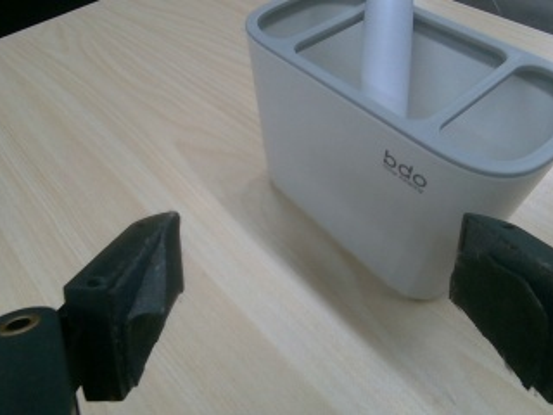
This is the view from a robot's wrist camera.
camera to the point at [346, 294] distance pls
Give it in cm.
Its depth is about 21.6 centimeters.
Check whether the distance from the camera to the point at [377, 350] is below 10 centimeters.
No
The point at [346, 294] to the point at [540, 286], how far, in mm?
Somewhere around 151 millimeters.
